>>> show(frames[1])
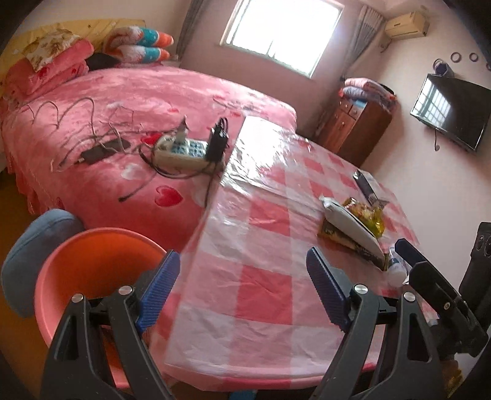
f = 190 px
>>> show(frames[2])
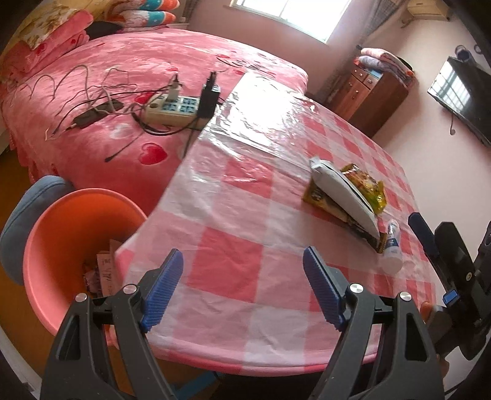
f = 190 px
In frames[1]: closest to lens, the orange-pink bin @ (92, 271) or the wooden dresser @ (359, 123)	The orange-pink bin.
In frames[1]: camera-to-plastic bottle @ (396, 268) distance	20.8 cm.
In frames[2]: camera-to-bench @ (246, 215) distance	18.5 cm.
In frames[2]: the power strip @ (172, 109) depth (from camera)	36.1 cm.
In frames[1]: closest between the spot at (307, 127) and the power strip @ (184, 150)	The power strip @ (184, 150).
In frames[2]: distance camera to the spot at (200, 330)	11.5 cm.
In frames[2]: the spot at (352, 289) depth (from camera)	6.7 cm.
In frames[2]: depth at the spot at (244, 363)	10.7 cm.
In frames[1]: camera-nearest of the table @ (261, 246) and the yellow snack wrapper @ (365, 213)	The table.
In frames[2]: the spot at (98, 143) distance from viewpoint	27.8 cm.
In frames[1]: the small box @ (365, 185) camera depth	42.9 cm.
